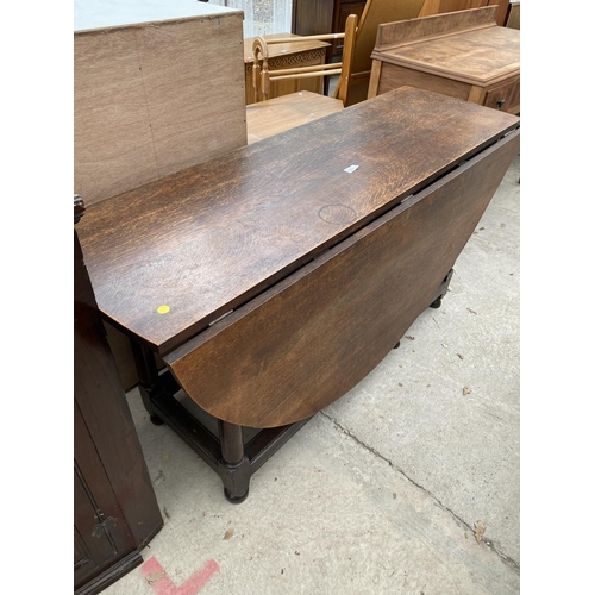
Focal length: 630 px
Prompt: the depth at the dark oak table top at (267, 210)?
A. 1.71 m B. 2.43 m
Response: A

